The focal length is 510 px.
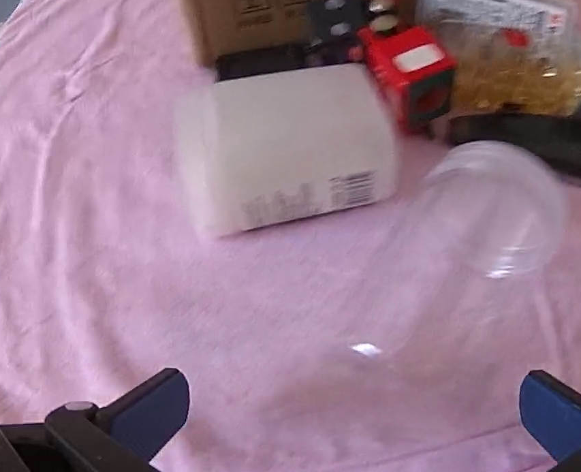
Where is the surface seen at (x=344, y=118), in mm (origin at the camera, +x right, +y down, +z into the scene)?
(20, -45, 191)

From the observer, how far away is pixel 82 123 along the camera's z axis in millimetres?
275

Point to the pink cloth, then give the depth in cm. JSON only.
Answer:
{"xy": [89, 240], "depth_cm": 22.0}

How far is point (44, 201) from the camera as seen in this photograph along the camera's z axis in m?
0.238

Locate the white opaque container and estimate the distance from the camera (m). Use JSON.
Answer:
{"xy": [293, 151], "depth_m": 0.187}

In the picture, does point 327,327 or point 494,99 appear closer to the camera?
point 327,327

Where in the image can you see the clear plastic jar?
(470,233)

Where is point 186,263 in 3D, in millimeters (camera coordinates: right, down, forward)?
(-43, 11, 206)

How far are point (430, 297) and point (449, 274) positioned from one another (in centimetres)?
1.4

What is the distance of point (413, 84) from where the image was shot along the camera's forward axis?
20.2 cm

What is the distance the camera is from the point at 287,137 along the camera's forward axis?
0.188 m

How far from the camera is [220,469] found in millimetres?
150

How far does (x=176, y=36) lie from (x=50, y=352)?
0.231m

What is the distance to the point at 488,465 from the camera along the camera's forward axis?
0.462ft

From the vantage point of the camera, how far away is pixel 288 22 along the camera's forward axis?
10.91 inches

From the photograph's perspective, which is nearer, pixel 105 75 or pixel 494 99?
pixel 494 99

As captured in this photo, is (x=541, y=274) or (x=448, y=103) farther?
(x=448, y=103)

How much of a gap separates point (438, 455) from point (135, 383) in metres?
0.108

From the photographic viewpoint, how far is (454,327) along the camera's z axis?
6.91 inches

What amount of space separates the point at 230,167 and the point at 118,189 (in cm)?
8.2
